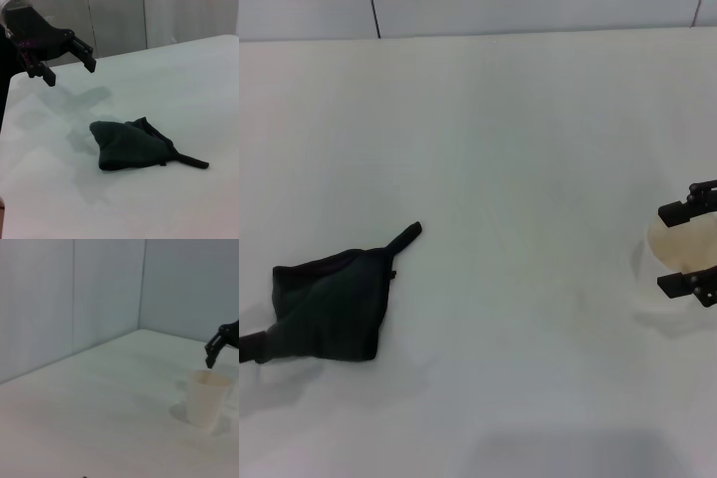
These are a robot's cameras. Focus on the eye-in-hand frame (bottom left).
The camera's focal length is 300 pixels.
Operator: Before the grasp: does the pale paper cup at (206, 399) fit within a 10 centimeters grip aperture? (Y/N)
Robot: Y
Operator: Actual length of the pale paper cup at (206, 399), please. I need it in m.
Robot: 0.099
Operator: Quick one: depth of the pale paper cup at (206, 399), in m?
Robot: 0.494
